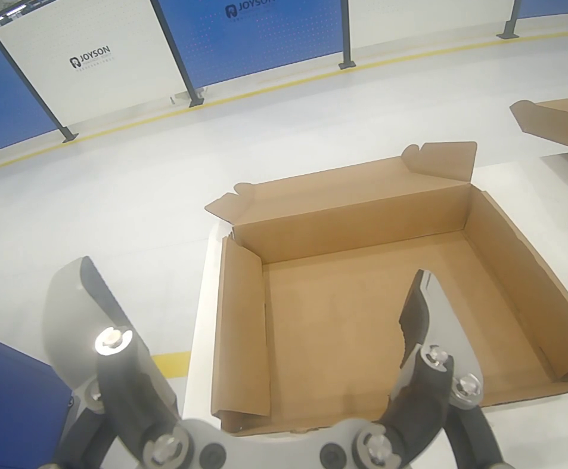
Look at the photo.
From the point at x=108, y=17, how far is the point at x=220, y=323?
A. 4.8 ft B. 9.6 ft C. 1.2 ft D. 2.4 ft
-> B.
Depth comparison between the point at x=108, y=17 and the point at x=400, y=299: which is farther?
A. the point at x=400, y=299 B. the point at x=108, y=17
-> B.
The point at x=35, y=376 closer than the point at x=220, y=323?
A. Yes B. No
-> B.
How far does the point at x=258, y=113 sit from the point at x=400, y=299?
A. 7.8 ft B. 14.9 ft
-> A.
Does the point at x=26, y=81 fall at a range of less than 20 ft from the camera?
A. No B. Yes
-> B.
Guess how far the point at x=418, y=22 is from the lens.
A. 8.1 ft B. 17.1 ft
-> A.
